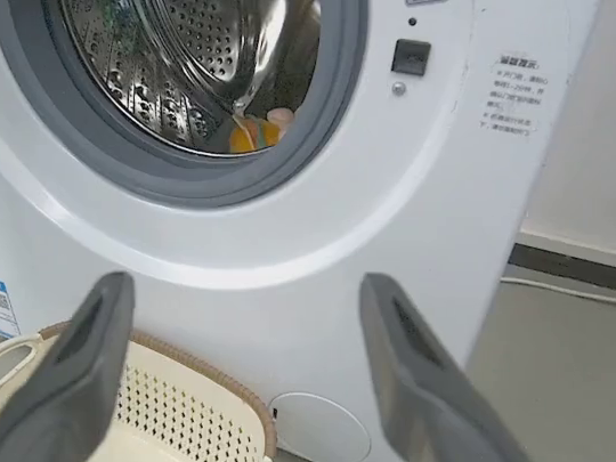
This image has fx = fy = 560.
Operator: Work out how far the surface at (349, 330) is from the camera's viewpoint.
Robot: Roughly 50.4 cm from the viewpoint.
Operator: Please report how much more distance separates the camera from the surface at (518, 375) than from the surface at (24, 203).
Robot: 25.2 cm more distance.
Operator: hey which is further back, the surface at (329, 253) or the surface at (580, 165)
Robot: It's the surface at (580, 165).
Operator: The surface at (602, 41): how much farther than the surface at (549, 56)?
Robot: Approximately 47.2 cm.
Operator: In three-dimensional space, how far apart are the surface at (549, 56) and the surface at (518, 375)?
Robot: Roughly 58.5 cm.
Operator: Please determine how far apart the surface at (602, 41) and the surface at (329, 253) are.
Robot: Around 57.9 cm, point to point.
